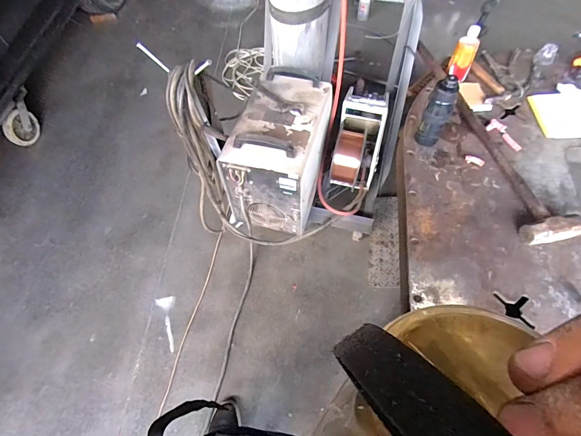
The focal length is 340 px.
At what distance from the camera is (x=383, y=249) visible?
1.536 m

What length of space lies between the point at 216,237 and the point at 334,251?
55.8cm

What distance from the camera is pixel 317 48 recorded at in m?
1.346

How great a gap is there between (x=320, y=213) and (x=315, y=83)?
52.8cm

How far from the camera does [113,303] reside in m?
1.492

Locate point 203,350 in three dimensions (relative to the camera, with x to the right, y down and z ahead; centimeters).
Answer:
(-35.5, 54.1, 138.3)

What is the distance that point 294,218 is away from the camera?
127.3cm

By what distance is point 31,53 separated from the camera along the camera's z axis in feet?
6.663

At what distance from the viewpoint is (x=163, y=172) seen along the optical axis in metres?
1.812

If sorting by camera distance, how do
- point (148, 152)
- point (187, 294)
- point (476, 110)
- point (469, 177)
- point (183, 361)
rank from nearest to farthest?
point (469, 177) < point (476, 110) < point (183, 361) < point (187, 294) < point (148, 152)

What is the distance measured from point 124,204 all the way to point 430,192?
1460mm

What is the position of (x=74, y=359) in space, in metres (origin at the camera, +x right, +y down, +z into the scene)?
(-0.887, 0.583, 1.397)

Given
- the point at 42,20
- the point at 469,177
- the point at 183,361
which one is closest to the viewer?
the point at 469,177

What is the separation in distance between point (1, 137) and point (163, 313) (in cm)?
139.8

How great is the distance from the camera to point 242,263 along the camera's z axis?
60.56 inches

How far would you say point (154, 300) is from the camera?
147.1 centimetres

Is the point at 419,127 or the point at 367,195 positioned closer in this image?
the point at 419,127

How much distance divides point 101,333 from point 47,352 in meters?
0.234

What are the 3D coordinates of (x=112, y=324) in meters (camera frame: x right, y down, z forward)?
(-0.759, 0.454, 1.450)

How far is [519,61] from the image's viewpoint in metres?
1.326

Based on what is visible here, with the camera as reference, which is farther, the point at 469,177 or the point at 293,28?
the point at 293,28

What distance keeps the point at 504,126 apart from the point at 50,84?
8.057 ft

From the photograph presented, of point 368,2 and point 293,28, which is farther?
point 368,2
